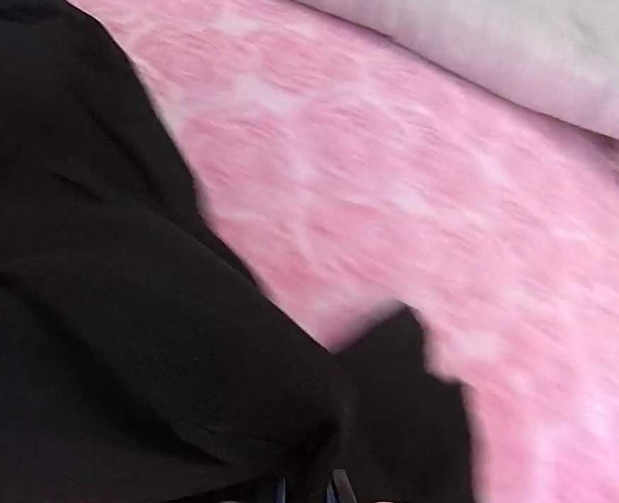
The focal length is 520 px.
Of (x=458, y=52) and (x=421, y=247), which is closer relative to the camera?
(x=421, y=247)

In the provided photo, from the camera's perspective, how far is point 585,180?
703 millimetres

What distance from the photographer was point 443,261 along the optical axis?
48.5 centimetres

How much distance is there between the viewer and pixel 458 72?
696mm

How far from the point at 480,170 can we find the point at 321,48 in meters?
0.24

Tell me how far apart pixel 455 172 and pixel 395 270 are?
7.16 inches

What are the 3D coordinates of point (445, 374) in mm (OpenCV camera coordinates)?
(111, 97, 412)

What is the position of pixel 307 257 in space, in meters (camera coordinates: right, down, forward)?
(-0.001, 0.005, 0.429)

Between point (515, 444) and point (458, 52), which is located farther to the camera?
point (458, 52)

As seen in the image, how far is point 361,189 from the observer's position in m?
0.50

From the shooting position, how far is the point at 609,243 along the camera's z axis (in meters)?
0.64

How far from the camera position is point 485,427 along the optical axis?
0.40 m

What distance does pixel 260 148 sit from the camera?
1.581 ft

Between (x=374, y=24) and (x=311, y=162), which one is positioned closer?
(x=311, y=162)

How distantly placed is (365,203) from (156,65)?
25.1cm

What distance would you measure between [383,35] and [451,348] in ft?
1.55

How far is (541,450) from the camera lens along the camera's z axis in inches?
16.11

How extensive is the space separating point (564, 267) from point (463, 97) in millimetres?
270

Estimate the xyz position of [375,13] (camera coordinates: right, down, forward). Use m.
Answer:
(0.090, -0.330, 0.670)

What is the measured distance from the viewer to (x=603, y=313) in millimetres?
546

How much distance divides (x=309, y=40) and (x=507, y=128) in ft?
0.96
